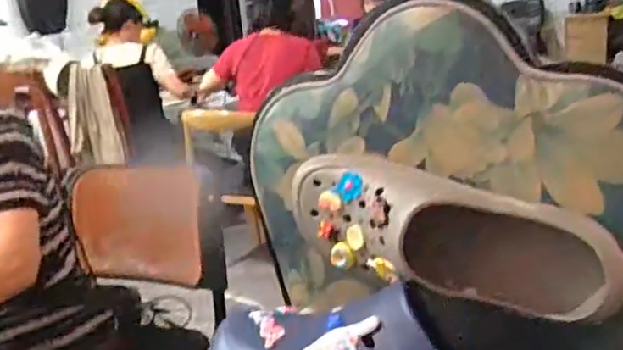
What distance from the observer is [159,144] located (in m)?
2.84

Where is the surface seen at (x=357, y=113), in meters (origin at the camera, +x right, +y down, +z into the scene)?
(0.045, -0.059, 0.591)

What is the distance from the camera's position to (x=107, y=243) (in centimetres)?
261.6

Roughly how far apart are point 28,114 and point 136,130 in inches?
17.71

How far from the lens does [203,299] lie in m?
1.33

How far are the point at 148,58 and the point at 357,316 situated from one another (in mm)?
2306

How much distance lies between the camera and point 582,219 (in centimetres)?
46.2

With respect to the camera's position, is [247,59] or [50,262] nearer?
[50,262]

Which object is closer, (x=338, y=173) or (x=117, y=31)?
(x=338, y=173)

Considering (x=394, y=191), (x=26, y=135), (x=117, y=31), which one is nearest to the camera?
(x=394, y=191)

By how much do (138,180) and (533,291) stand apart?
219.8 centimetres

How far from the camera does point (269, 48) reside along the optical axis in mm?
2365

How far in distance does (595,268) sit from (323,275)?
0.29 metres

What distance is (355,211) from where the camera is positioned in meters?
0.54

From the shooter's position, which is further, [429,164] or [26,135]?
[26,135]

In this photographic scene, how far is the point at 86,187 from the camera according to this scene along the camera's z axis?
255.0 centimetres

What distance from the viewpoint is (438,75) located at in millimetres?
541

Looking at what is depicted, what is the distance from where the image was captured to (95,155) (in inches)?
95.21

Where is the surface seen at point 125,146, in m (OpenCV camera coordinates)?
(-0.742, -0.115, 2.448)

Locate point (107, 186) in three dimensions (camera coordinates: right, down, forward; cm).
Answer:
(-83.2, 4.5, 251.0)

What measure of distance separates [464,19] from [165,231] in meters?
2.18

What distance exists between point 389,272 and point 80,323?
2.768ft

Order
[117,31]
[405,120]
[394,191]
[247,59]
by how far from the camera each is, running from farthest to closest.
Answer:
1. [117,31]
2. [247,59]
3. [405,120]
4. [394,191]
